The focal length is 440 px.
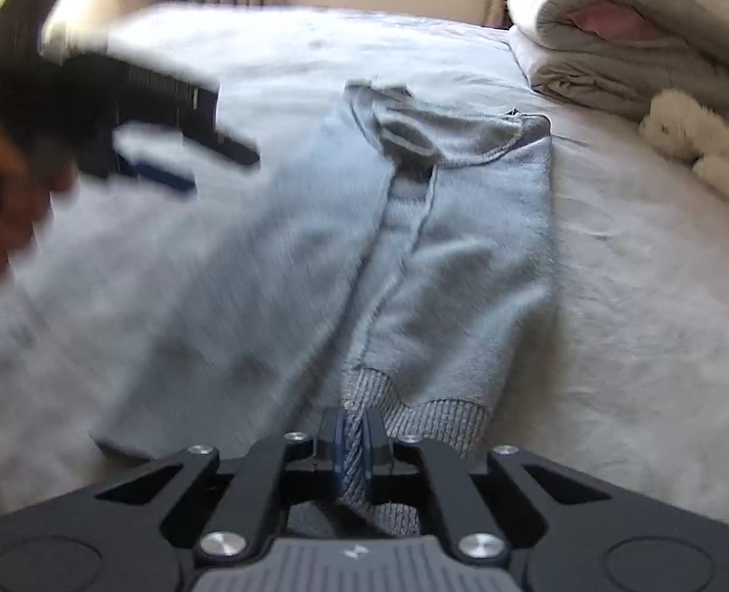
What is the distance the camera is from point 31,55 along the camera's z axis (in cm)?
14.0

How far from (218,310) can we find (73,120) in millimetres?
133

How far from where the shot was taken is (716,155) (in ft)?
1.531

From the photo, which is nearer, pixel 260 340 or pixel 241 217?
pixel 260 340

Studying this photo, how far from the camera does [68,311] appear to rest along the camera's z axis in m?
0.241

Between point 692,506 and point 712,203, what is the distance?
0.451 m

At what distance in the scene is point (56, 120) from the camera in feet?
0.548

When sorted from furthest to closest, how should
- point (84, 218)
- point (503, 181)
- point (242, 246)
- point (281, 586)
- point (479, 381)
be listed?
point (503, 181)
point (84, 218)
point (242, 246)
point (479, 381)
point (281, 586)

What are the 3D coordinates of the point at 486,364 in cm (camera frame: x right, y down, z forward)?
(6.1, 3.4, 21.3)

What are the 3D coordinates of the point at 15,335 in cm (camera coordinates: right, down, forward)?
(-22.8, 2.3, 22.1)

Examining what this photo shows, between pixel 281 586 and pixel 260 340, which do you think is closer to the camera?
pixel 281 586

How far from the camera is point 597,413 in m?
0.210

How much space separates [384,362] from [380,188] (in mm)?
180

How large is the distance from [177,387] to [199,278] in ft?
0.269

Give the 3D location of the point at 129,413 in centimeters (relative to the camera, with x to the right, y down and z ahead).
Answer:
(-11.1, 5.5, 18.2)

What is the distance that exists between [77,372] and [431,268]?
0.220 metres

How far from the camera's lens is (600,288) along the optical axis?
29.3 cm

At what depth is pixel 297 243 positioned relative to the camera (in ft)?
0.939

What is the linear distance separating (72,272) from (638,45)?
0.863 meters

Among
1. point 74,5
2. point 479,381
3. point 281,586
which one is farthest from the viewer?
point 74,5

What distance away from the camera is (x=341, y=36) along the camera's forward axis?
958 millimetres

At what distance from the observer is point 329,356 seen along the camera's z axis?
8.71 inches

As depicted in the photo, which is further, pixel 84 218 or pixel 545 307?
pixel 84 218
